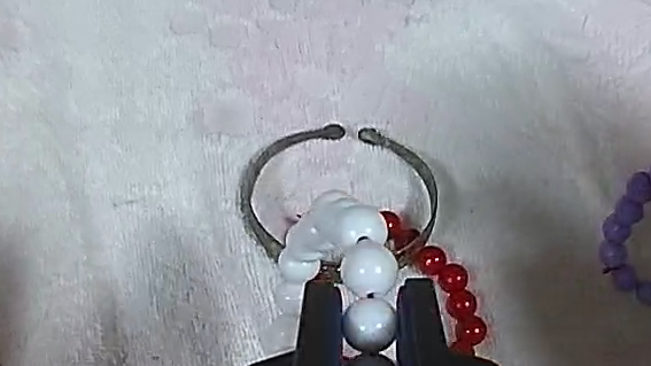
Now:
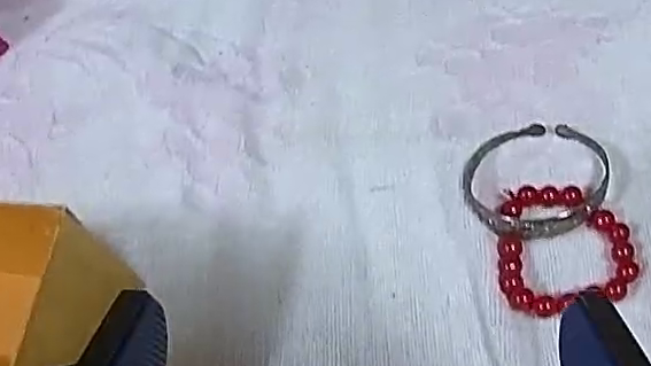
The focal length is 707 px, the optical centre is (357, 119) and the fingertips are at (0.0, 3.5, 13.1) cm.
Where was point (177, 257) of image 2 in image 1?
out of view
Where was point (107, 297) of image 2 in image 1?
out of view
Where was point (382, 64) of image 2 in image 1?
[125, 28]
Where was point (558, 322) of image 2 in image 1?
out of view
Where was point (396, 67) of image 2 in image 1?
[144, 32]
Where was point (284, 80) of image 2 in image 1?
out of view
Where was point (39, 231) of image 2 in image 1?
out of view
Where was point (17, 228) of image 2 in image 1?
out of view
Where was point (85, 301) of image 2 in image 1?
out of view
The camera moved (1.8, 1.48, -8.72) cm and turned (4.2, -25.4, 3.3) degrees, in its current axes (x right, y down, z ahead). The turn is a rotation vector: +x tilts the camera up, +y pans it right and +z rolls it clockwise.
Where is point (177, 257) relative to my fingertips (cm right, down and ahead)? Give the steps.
Match in image 1: out of view, so can't triangulate
Depth by eye ≈ 31.5 cm
Right of the camera ≈ -8.3 cm
Down from the camera ≈ 6.4 cm
Offset = (right, down, depth) - fingertips = (-8.3, 6.4, 31.5) - (0.0, 3.5, 13.1) = (-8.3, 2.9, 18.4) cm
Would closing now pinch that exact spot? no
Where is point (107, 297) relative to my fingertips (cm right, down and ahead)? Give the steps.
Match in image 1: out of view, so can't triangulate
Depth by eye ≈ 26.7 cm
Right of the camera ≈ -10.1 cm
Down from the camera ≈ 7.2 cm
Offset = (right, down, depth) - fingertips = (-10.1, 7.2, 26.7) - (0.0, 3.5, 13.1) = (-10.1, 3.7, 13.6) cm
Would closing now pinch that exact spot? no
